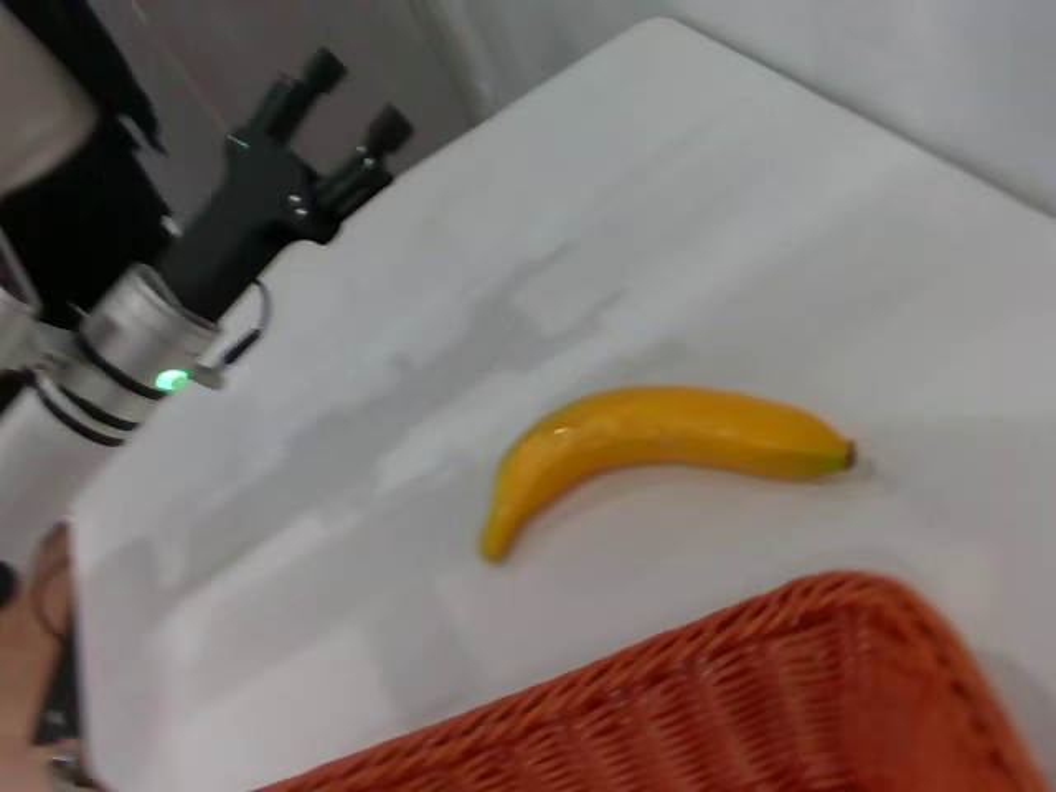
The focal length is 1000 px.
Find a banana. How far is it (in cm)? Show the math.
Position in the image: (660, 438)
Edge pixels: (492, 492), (803, 411)
Span in the image = √((803 − 492)² + (492 − 411)²) = 321 px
Actual span ≈ 15.9 cm
Distance from the camera = focal length × actual span ÷ span in the image = 1000 × 15.9 ÷ 321 = 49.5 cm
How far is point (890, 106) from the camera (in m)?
0.59
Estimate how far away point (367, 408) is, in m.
0.63
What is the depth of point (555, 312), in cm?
62.5
